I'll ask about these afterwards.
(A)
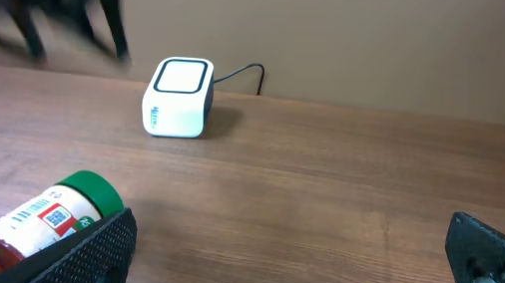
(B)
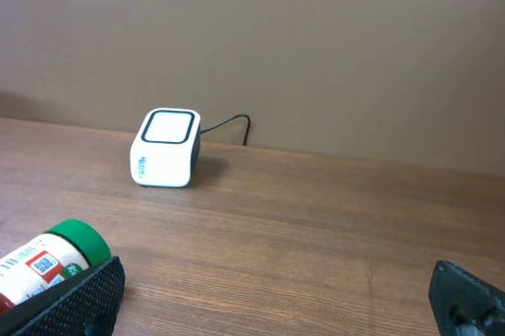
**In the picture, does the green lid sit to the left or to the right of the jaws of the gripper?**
Left.

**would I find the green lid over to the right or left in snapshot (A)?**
Left.

